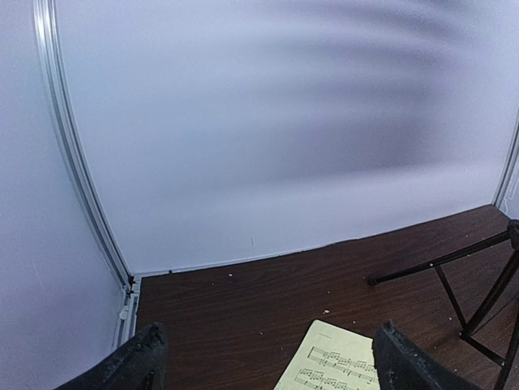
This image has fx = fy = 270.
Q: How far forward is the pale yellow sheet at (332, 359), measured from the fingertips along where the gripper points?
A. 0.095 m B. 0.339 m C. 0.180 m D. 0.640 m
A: C. 0.180 m
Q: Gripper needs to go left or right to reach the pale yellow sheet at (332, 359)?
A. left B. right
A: B. right
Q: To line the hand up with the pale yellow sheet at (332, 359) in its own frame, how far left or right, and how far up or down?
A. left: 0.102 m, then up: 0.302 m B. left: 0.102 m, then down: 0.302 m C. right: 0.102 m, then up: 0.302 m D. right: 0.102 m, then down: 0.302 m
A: D. right: 0.102 m, then down: 0.302 m
